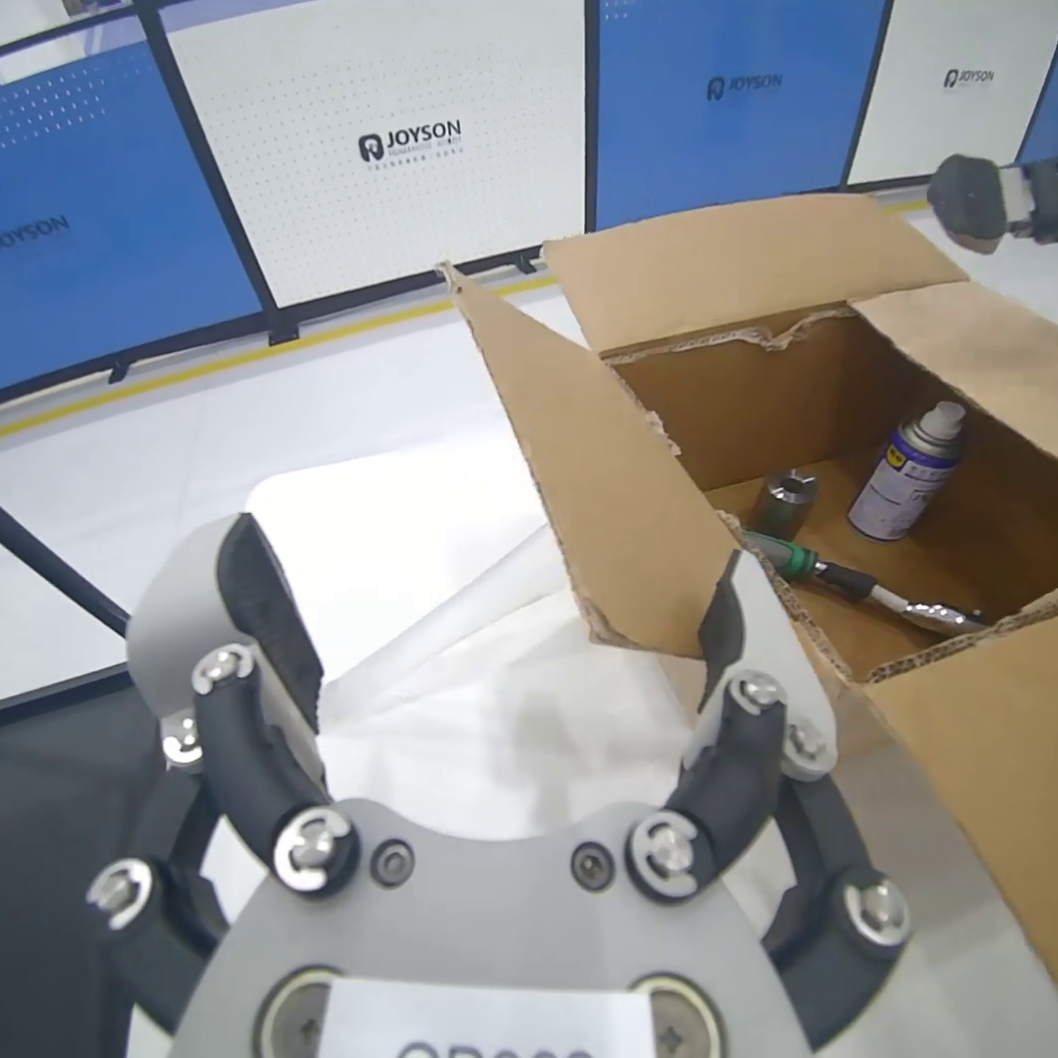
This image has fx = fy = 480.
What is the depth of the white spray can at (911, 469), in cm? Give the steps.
Real span ≈ 4.4 cm
Endpoints: (886, 450), (939, 490)
Span in pixels = √((939 - 886)² + (490 - 450)²) = 66 px
Depth = focal length · real span / span in pixels = 480 · 4.4 / 66 = 32.0 cm
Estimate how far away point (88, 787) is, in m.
0.511
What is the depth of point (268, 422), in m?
1.700
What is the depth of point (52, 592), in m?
1.231
